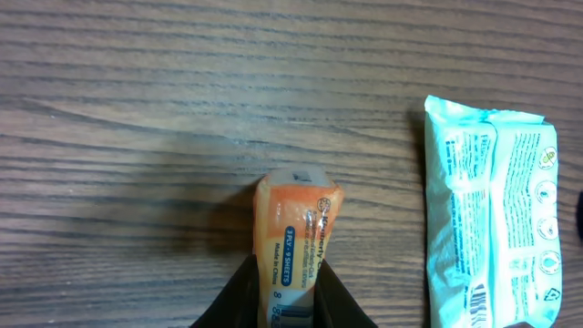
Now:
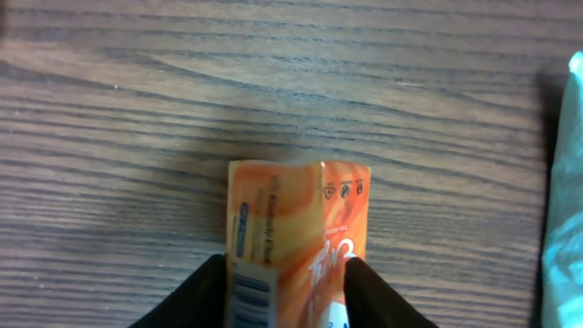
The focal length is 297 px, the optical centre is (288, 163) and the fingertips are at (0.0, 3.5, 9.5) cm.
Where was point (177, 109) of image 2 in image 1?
[72, 155]
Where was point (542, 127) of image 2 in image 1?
[416, 155]
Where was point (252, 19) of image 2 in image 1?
[150, 67]
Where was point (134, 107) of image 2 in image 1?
[21, 154]
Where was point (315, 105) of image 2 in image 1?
[214, 145]
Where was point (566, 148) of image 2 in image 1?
[431, 172]
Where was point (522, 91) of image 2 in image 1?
[397, 126]
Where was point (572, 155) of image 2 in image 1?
[435, 178]
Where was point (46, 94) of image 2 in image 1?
out of view
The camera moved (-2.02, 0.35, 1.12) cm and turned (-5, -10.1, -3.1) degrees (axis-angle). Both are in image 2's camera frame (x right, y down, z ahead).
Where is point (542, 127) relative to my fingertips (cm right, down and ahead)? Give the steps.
In image 1: (416, 155)
Lens distortion: small
Corrected for the turn = (416, 155) rotated by (5, 10.1, 3.1) degrees = (486, 136)
Disparity in x = 486 - 542 = -56 px
Pixels from centre = 486 - 288 = 198 px
Depth = (focal length × move right - pixels from centre × move ahead) / disparity = (297 × (-2.02) - 198 × 1.12) / (-56) = (-599.94 - 221.76) / (-56) = -821.7 / (-56) = 14.7 cm
Right of the camera = (x - centre x) × depth / focal length = (542 - 288) × 14.7 / 297 = 12.6 cm
Down from the camera = (y - centre y) × depth / focal length = (127 - 163) × 14.7 / 297 = -1.8 cm
From the fingertips = (right, down, depth) - fingertips = (12.6, -1.8, 14.7) - (0.0, 3.5, 9.5) = (12.6, -5.3, 5.2) cm
Is that point where the fingertips would close? no
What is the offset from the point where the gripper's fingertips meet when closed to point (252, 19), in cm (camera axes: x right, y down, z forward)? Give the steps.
In image 1: (150, 67)
Lens distortion: small
Corrected for the turn = (150, 67) rotated by (5, 10.1, 3.1) degrees = (212, 39)
Disparity in x = 212 - 252 = -40 px
Pixels from centre = 212 - 288 = -76 px
Depth = (focal length × move right - pixels from centre × move ahead) / disparity = (297 × (-2.02) - (-76) × 1.12) / (-40) = (-599.94 - (-85.12)) / (-40) = -514.82 / (-40) = 12.9 cm
Right of the camera = (x - centre x) × depth / focal length = (252 - 288) × 12.9 / 297 = -1.6 cm
Down from the camera = (y - centre y) × depth / focal length = (19 - 163) × 12.9 / 297 = -6.3 cm
From the fingertips = (right, down, depth) - fingertips = (-1.6, -6.3, 12.9) - (0.0, 3.5, 9.5) = (-1.6, -9.8, 3.4) cm
Is that point where the fingertips would close? no
